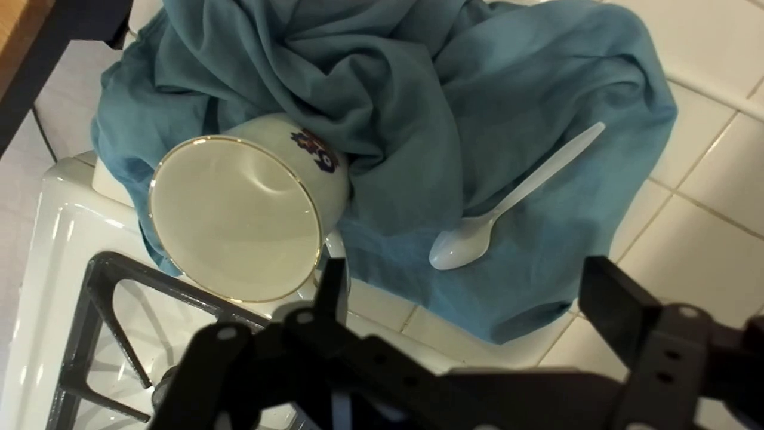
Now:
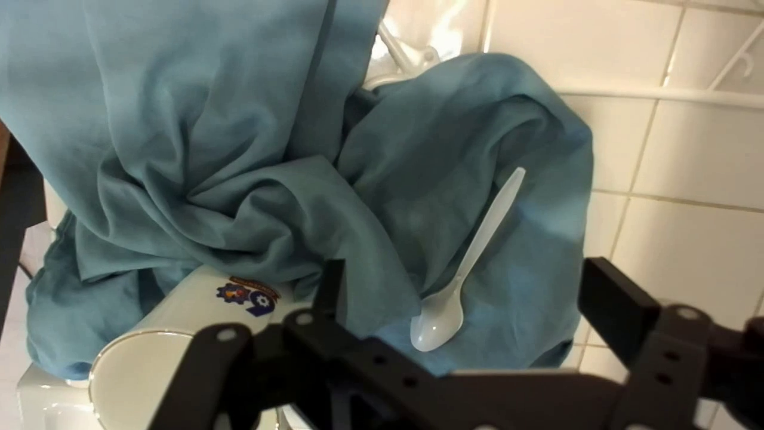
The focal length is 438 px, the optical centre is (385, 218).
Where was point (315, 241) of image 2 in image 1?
[388, 125]
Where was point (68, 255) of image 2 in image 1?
[146, 60]
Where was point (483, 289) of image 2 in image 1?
[515, 229]
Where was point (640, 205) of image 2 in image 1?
[678, 205]
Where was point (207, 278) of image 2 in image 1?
[280, 122]
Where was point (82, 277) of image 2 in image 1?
[157, 83]
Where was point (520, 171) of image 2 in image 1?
[600, 126]
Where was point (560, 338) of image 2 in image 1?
[564, 297]
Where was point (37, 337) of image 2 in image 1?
[104, 120]
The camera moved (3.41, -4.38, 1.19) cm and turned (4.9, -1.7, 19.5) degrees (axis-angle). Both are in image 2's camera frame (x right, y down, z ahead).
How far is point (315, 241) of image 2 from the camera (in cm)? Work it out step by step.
In image 1: (388, 125)
Lens distortion: small
Without the rotation = (388, 125) rotated by (-4.9, 1.7, -19.5) degrees = (376, 165)
Shift in y = 165 - 241 = -76 px
Pixels from centre = 165 - 218 = -53 px
Depth = (focal length * move down - pixels from centre * move ahead) / shift = (438 * (-4.38) - (-53) * 1.19) / (-76) = (-1918.44 - (-63.07)) / (-76) = -1855.37 / (-76) = 24.4 cm
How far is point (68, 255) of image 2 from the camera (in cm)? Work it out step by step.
In image 1: (146, 60)
Lens distortion: small
Without the rotation = (146, 60) rotated by (-4.9, 1.7, -19.5) degrees = (135, 185)
Shift in y = 185 - 255 = -70 px
Pixels from centre = 185 - 218 = -33 px
Depth = (focal length * move down - pixels from centre * move ahead) / shift = (438 * (-4.38) - (-33) * 1.19) / (-70) = (-1918.44 - (-39.27)) / (-70) = -1879.17 / (-70) = 26.8 cm
